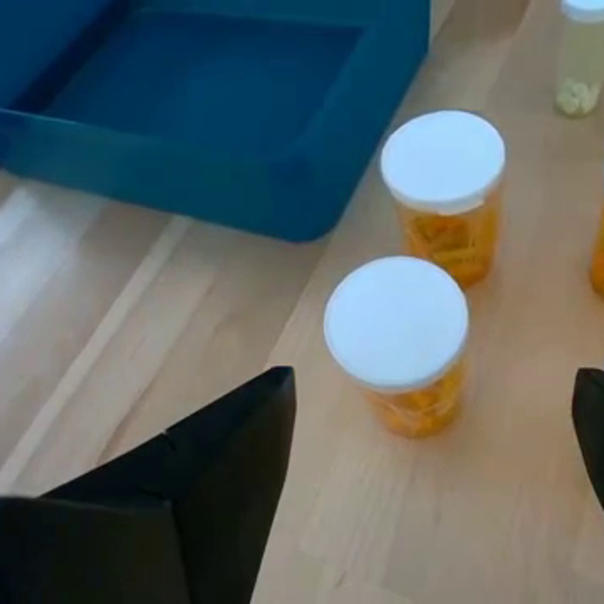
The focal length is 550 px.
Query: Fingertips: closer than 10 in to the small pale bottle at [588, 39]?
A. No B. Yes
Result: B
Query: how much do we shift the wrist sideways to center the fingers on the dark blue tray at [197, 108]
A. 5 in to the right B. 5 in to the left
Result: B
Query: What is the projected distance from the fingertips to the dark blue tray along the approach direction?
A. 5 in B. 11 in C. 3 in D. 20 in
Result: B
Query: Robot, how far up or down in your own frame do you need to shift to line up with the dark blue tray?
A. 2 in down B. 2 in up
Result: B
